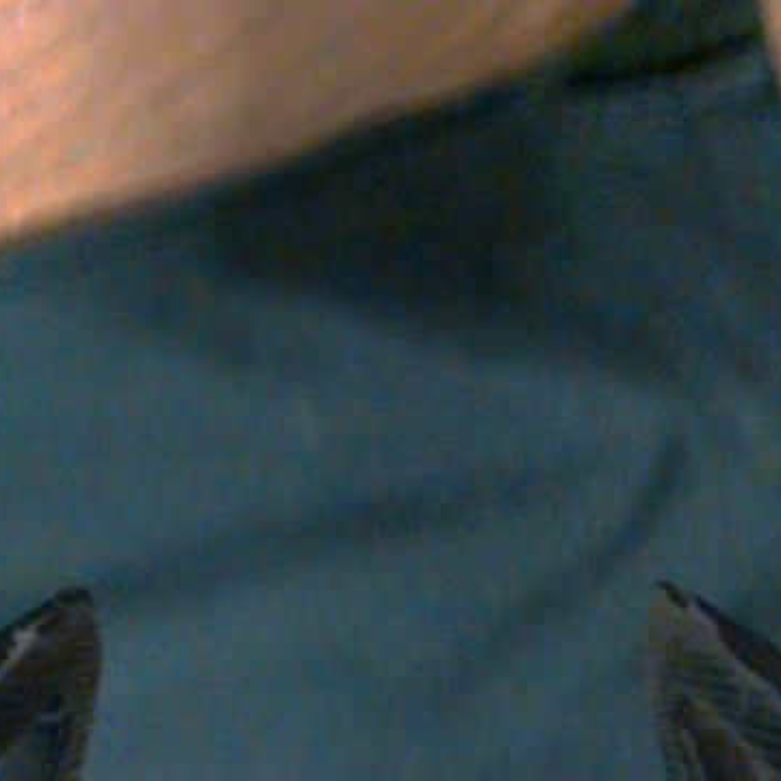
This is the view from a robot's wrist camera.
fingers-to-fabric at <445, 382> vertical offset, tool frame (meters): up by 0.007
